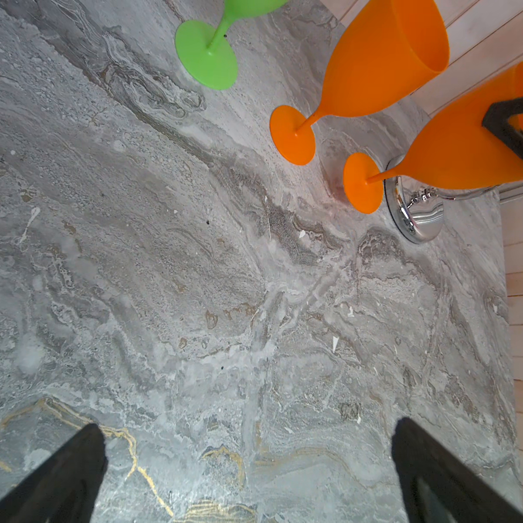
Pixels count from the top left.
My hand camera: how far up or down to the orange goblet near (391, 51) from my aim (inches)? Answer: up by 5.0
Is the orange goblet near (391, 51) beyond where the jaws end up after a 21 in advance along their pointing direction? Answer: no
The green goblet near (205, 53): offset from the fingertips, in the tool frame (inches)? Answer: left by 1.6; up by 5.6; forward by 12.9
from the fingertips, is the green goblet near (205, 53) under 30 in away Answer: yes
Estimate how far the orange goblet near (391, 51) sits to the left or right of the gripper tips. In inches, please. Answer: right by 4.6
